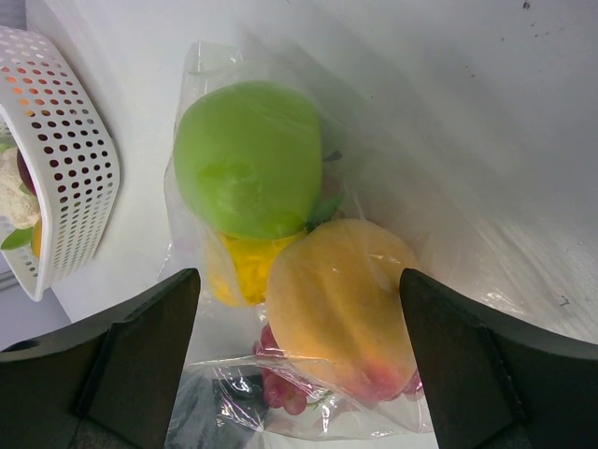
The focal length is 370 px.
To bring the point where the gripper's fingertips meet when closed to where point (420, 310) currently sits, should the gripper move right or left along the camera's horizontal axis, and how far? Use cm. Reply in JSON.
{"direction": "right", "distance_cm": 4.2}

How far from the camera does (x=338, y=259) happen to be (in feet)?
0.517

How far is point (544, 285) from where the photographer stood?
0.160 m

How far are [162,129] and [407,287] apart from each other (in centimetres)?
26.1

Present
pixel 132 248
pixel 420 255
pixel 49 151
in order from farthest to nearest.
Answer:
pixel 132 248 → pixel 49 151 → pixel 420 255

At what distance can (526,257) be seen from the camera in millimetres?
161

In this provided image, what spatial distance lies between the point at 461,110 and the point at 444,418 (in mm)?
122

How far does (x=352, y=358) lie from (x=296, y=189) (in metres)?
0.076

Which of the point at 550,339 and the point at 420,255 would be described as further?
the point at 420,255

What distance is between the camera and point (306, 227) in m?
0.178

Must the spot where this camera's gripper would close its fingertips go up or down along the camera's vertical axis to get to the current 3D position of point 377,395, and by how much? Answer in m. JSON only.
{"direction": "down", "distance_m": 0.051}

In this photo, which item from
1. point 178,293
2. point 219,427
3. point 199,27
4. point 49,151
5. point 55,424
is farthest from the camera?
point 49,151

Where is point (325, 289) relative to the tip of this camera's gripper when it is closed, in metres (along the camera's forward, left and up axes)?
(0.005, -0.011, -0.006)

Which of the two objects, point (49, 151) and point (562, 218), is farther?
point (49, 151)

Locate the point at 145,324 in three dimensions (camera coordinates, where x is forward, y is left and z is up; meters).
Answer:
(0.098, 0.043, -0.026)

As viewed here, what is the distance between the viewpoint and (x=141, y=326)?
96 mm

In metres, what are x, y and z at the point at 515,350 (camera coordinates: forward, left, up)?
(0.070, -0.041, -0.024)

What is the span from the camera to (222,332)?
1.188 feet

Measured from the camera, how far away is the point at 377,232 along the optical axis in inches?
6.63

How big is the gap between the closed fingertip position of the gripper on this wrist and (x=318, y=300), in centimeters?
1.4

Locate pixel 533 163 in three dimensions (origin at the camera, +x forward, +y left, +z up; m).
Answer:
(0.148, -0.094, 0.027)

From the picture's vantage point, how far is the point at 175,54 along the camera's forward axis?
10.57 inches

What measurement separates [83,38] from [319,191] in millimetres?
322

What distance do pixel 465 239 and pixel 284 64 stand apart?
5.42 inches

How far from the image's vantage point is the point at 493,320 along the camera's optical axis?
90mm

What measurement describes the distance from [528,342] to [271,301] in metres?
0.112

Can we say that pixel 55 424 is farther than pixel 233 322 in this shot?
No
